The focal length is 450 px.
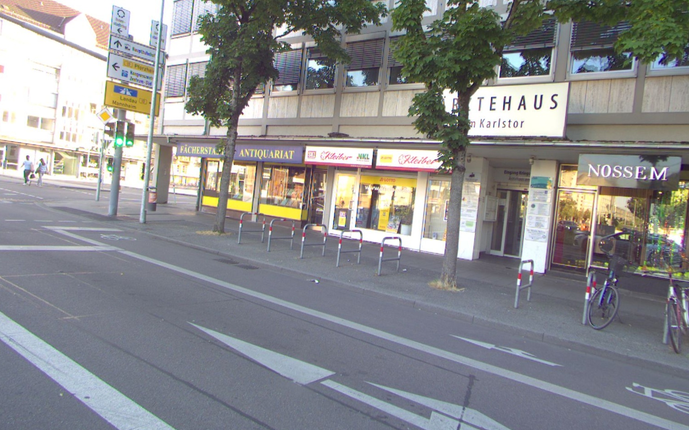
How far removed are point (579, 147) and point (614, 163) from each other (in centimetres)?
78

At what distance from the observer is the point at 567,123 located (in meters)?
10.3

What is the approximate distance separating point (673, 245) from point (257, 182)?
44.8 ft

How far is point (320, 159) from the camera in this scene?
14443mm

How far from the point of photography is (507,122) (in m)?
11.1

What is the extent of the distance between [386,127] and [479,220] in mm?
4272

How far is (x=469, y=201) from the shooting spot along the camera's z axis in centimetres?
1324

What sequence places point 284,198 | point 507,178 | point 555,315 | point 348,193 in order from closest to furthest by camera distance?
point 555,315, point 507,178, point 348,193, point 284,198

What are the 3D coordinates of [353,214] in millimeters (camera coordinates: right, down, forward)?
(288, -14, 15643)

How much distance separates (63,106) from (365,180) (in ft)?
174

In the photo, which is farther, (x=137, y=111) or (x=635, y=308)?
(x=137, y=111)

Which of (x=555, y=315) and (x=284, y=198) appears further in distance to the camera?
(x=284, y=198)

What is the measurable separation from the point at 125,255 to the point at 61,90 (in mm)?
55553

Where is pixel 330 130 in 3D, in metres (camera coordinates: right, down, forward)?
(-0.52, -2.98, 16.35)

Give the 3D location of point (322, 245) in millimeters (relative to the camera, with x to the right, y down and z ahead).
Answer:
(-660, 863, 13379)

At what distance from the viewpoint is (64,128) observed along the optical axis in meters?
53.9

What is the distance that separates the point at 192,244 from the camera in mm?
11143

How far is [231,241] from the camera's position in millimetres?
12152

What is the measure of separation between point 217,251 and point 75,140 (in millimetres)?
57333

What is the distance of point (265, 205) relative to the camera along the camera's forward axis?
17941mm

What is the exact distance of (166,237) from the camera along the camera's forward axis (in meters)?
11.7

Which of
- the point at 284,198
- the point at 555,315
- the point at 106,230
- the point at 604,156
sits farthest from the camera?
the point at 284,198
